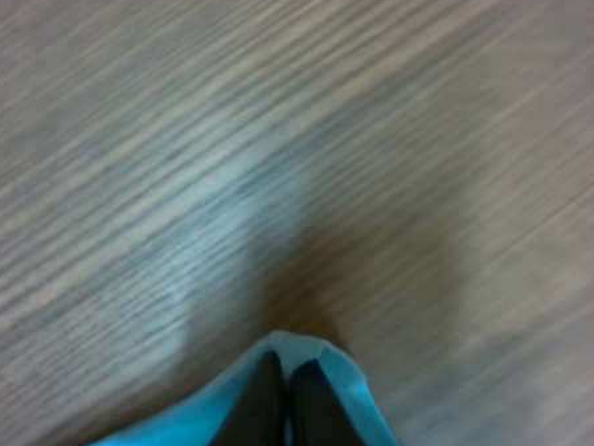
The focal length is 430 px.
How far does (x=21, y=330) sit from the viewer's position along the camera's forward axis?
131 mm

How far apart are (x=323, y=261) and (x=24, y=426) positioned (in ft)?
0.346

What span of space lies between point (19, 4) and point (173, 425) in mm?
143

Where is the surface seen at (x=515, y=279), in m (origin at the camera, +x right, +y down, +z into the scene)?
(0.066, 0.017, 0.131)

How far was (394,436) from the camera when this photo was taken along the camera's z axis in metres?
0.129

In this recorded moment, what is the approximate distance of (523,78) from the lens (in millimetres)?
134

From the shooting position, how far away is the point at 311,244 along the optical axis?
132 millimetres

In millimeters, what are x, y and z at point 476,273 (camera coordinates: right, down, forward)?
(54, 15, 131)

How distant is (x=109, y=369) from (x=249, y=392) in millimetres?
78

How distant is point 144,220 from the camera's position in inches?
5.21

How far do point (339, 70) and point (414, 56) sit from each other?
24 mm

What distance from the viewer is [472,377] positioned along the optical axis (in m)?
0.130

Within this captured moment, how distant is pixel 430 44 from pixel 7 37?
0.448 ft

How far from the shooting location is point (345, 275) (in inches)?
5.16

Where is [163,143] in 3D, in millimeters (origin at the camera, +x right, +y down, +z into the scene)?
(-42, -25, 134)

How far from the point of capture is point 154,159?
0.437 ft

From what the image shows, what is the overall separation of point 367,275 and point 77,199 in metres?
0.093

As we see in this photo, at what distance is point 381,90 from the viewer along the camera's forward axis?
0.134 meters
